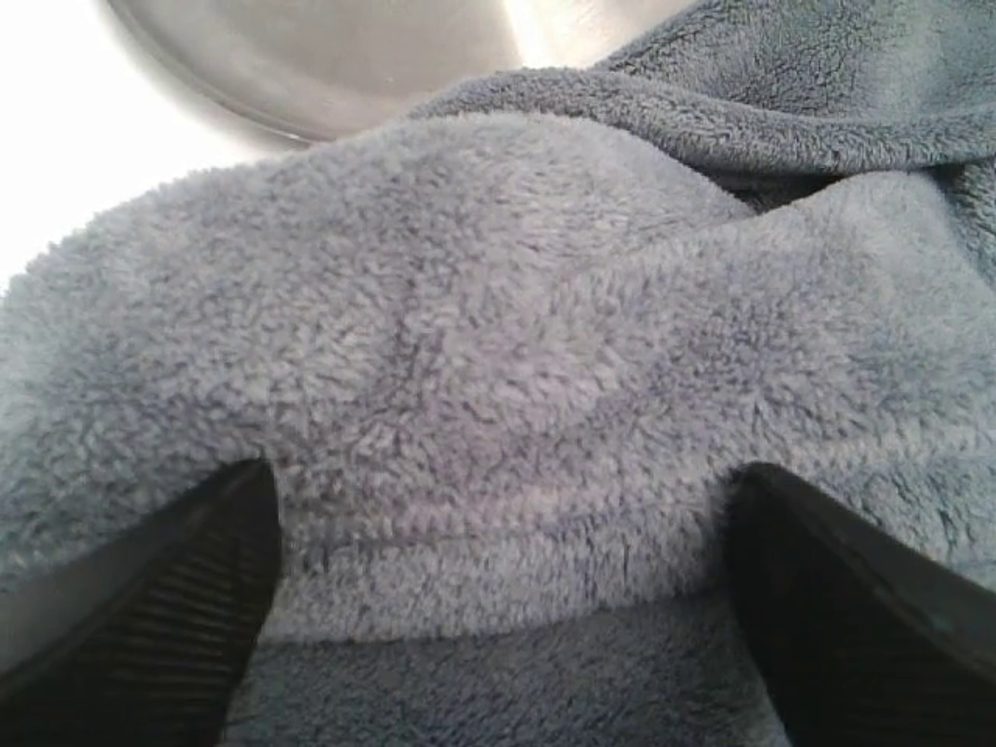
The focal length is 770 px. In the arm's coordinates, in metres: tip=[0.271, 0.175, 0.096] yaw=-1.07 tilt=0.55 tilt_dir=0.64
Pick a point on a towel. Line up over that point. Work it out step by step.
Towel: at (512, 312)
Spot straight below the gripper: (507, 557)
Gap right in the image: about 0.001 m
Gap up in the image: about 0.036 m
Image right, in the arm's axes = (cos(yaw), sin(yaw)) = (cos(-1.07), sin(-1.07)) = (0.480, -0.877)
Image up, in the arm's axes = (-sin(yaw), cos(yaw)) = (0.877, 0.480)
Move = gap right * image right + gap up * image up = 0.001 * (0.480, -0.877) + 0.036 * (0.877, 0.480) = (0.032, 0.016) m
Target = tip + move = (0.271, 0.175) + (0.032, 0.016) = (0.303, 0.191) m
Distance to move = sqrt(0.032^2 + 0.016^2) = 0.036 m
Already lined up (within 0.02 m)? 0.036 >= 0.02, so no
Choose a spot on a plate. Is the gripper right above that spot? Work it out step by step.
Plate: at (327, 55)
Spot straight below the gripper: (507, 557)
Gap right in the image: about -0.068 m
Gap up in the image: about 0.153 m
Image right, in the arm's axes = (cos(yaw), sin(yaw)) = (cos(-1.07), sin(-1.07)) = (0.480, -0.877)
Image up, in the arm's axes = (-sin(yaw), cos(yaw)) = (0.877, 0.480)
Move = gap right * image right + gap up * image up = -0.068 * (0.480, -0.877) + 0.153 * (0.877, 0.480) = (0.102, 0.133) m
Target = tip + move = (0.271, 0.175) + (0.102, 0.133) = (0.373, 0.308) m
Distance to move = sqrt(0.102^2 + 0.133^2) = 0.168 m
Lined up (within 0.02 m)? 0.168 >= 0.02, so no
